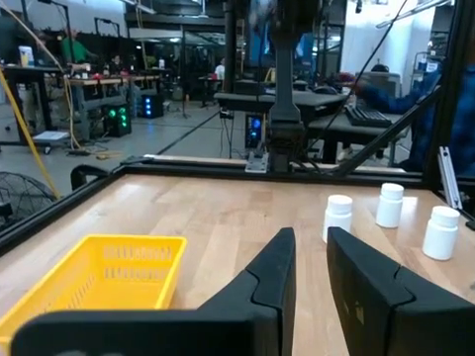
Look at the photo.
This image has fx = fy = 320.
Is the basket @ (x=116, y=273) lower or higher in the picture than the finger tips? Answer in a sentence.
In the picture, the basket @ (x=116, y=273) appears lower than the finger tips.
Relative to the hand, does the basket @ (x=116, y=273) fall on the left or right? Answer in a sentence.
The answer is left.
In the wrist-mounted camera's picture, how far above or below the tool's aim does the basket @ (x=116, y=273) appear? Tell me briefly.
Just 6.6 in down.
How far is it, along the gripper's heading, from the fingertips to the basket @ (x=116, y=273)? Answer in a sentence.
It's 8.3 in.
